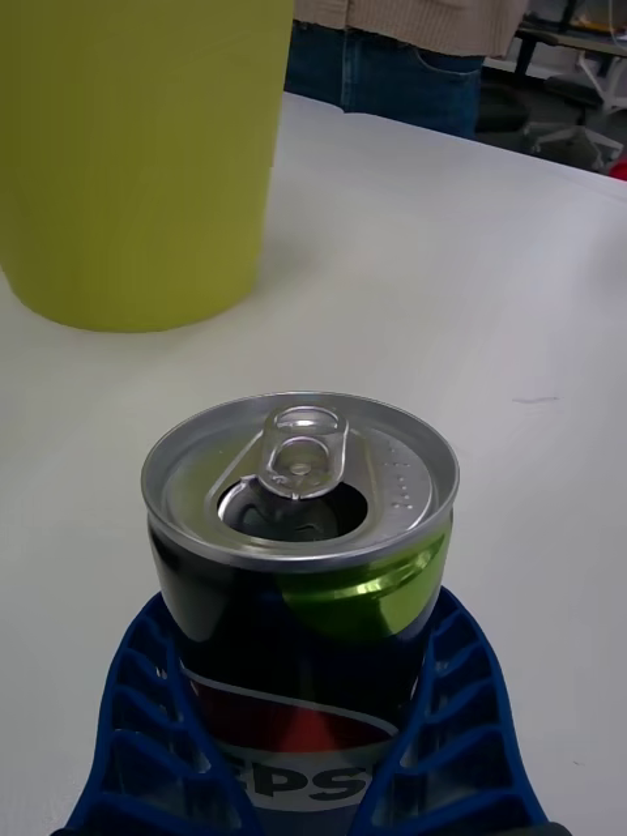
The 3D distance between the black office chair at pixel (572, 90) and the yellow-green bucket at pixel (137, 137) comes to 3811 millimetres.
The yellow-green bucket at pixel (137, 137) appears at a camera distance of 213 millimetres.
